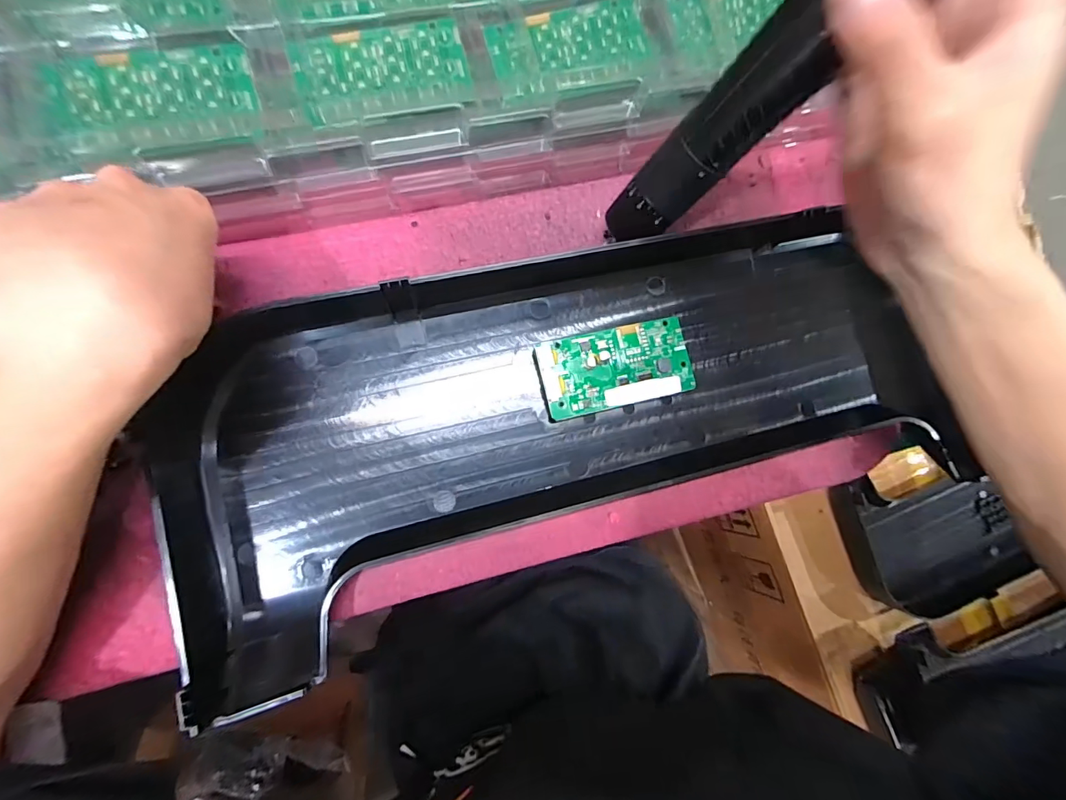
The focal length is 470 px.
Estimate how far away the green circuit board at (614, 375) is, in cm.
28.7
